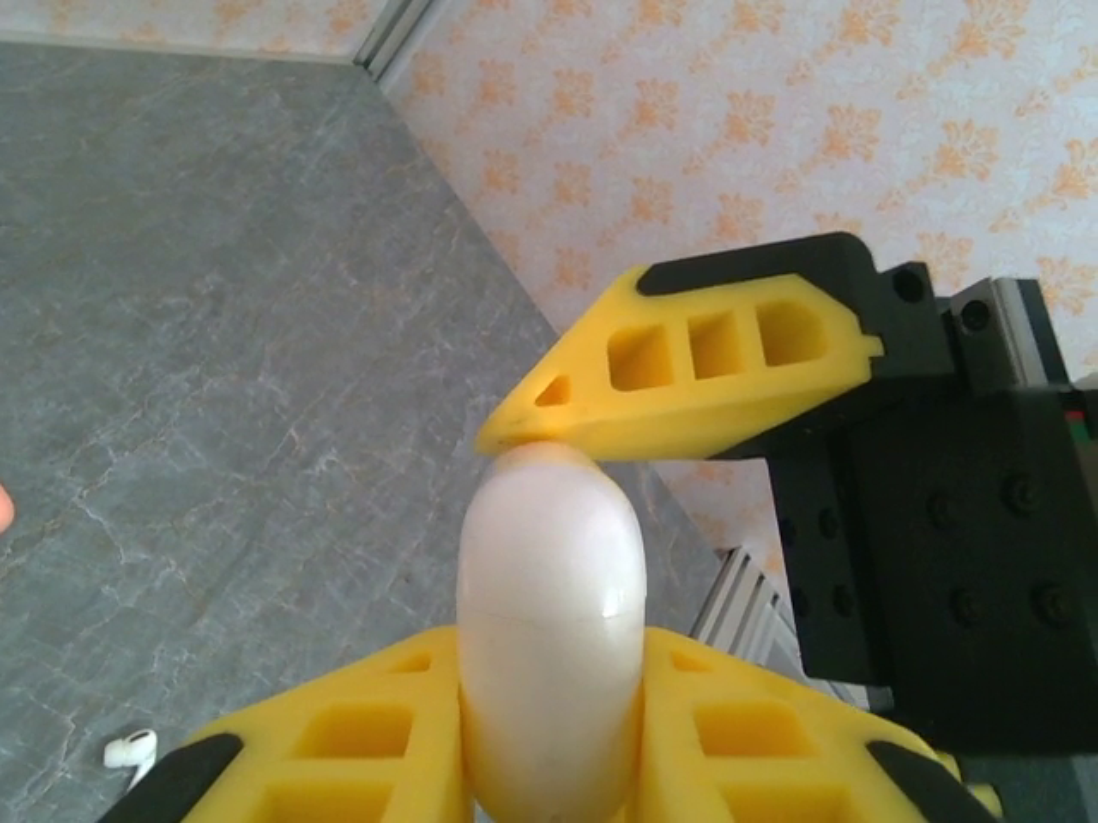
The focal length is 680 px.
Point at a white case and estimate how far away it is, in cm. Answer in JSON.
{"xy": [549, 636], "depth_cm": 6.6}
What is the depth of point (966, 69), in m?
0.552
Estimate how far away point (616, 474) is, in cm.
71.3
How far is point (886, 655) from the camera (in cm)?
13.1
